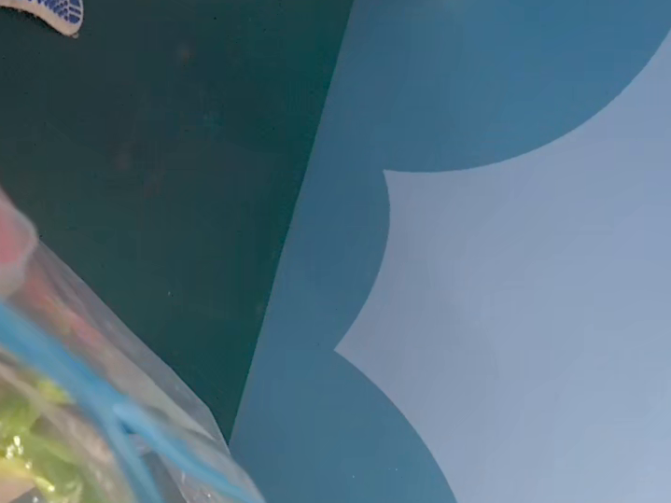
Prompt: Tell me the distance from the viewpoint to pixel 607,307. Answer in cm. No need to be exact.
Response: 71 centimeters

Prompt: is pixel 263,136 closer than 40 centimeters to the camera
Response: no

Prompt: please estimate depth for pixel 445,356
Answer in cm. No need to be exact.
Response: 74 centimeters

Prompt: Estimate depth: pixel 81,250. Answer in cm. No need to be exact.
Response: 44 centimeters

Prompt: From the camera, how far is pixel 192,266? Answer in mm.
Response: 591 millimeters

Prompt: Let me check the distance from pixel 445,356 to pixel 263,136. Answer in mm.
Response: 298 millimeters

